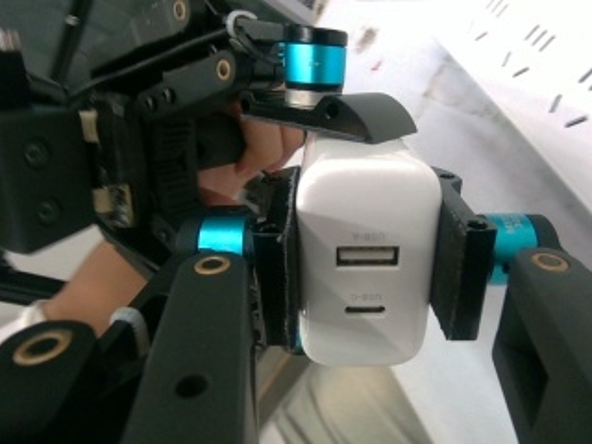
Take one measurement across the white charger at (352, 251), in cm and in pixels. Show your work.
Real size ≈ 3.2 cm
Opposite edges: (302, 248), (433, 258)
Size in the image = √((433 - 302)² + (258 - 248)²) = 131 px
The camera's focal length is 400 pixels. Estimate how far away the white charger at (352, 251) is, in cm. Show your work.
Distance = focal length · real size / size in the image = 400 · 3.2 / 131 = 9.8 cm
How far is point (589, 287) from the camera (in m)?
0.067
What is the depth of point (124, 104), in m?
0.129
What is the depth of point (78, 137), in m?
0.144
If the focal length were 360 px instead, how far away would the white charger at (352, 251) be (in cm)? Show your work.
Distance = focal length · real size / size in the image = 360 · 3.2 / 131 = 8.8 cm
